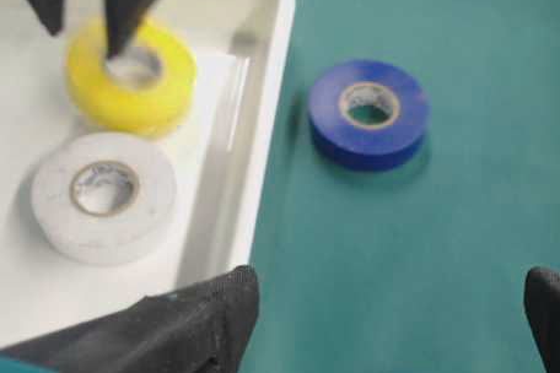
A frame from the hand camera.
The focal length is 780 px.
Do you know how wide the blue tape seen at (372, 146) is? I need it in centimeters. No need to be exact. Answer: 7 centimeters or so.
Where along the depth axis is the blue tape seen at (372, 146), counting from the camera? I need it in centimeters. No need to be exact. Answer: It's roughly 47 centimeters from the lens.
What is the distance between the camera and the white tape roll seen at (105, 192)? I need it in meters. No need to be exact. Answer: Roughly 0.45 meters from the viewpoint.
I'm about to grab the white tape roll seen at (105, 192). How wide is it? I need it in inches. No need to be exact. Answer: Around 3 inches, I'd say.
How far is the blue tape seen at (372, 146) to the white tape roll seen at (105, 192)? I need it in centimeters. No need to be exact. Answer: ~16 centimeters
